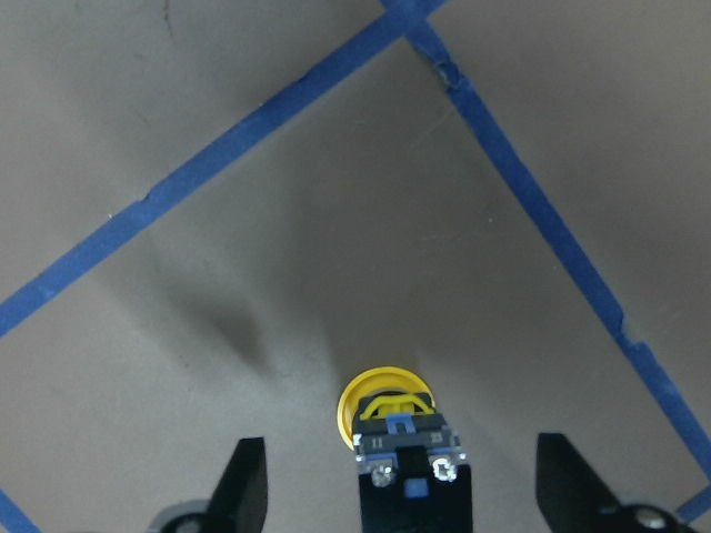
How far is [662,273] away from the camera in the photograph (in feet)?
0.68

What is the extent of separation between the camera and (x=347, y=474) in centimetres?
21.0

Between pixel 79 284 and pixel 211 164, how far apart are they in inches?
2.65

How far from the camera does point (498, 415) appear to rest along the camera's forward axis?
0.692ft

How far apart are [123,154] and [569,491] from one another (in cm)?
17.9

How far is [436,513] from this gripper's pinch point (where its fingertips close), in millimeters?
30

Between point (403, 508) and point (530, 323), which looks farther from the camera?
point (530, 323)

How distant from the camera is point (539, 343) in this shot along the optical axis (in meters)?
0.21

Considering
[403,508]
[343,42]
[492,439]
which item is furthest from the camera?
[492,439]

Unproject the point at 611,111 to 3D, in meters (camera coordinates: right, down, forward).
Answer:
(0.097, -0.061, 0.198)

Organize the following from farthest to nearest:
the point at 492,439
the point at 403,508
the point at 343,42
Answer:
1. the point at 492,439
2. the point at 343,42
3. the point at 403,508

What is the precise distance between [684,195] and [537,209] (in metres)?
0.06

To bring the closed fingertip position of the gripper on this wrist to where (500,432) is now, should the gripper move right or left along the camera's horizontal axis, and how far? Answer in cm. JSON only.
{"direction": "right", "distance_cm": 4.6}

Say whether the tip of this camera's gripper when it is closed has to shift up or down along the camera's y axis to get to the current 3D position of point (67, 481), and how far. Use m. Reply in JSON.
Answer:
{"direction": "down", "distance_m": 0.027}

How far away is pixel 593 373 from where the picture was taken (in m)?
0.21

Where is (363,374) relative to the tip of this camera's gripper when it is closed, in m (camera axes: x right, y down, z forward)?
(-0.010, -0.016, 0.043)

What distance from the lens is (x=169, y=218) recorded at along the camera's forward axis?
0.632 ft

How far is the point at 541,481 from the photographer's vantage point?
0.14 meters

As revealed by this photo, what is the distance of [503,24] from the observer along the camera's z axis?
7.55 inches

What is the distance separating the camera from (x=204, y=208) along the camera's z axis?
193mm

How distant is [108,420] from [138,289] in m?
0.05

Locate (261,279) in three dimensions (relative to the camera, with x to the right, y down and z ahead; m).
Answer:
(-0.037, 0.004, 0.198)

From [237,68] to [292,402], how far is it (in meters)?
0.13

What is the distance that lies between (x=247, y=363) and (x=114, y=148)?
0.09 metres

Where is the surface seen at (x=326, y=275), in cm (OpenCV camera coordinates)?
(-1.3, 0.3, 19.9)

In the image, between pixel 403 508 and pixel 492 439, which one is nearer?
pixel 403 508
